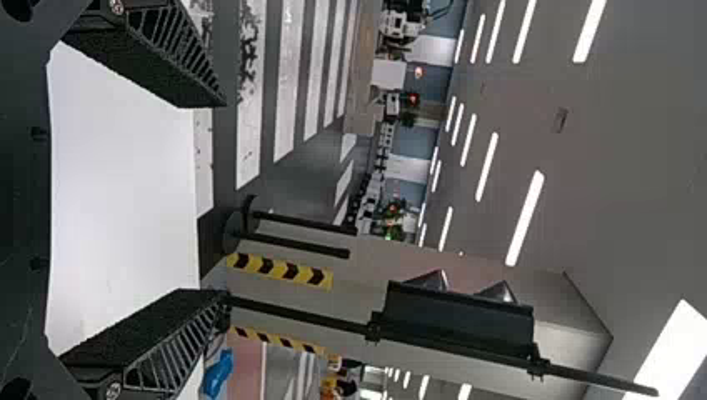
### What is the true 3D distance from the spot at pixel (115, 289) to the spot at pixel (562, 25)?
5.03 meters

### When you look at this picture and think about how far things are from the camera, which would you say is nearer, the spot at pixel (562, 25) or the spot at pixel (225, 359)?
The spot at pixel (225, 359)

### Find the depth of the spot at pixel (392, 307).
1.78 meters

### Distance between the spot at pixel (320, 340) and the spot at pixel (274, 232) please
1.03 meters

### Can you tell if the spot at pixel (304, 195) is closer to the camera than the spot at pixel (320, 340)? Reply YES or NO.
NO

